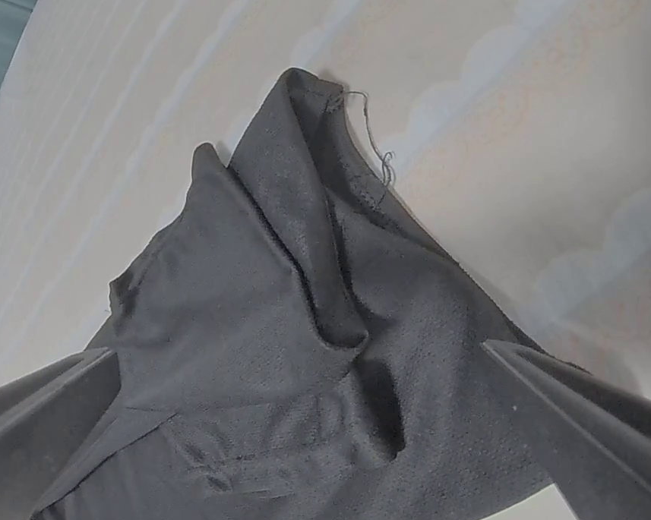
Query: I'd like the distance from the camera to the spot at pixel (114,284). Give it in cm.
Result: 25.0 centimeters or so.
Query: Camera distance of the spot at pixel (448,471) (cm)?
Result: 12.7 centimeters or so.
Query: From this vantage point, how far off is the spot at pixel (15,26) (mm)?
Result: Maybe 1090 millimeters.
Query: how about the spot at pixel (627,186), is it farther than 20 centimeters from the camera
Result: no
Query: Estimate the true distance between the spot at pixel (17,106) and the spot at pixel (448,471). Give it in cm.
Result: Just about 103.0 centimeters.
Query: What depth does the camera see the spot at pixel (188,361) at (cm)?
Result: I'd say 20.5 centimeters.
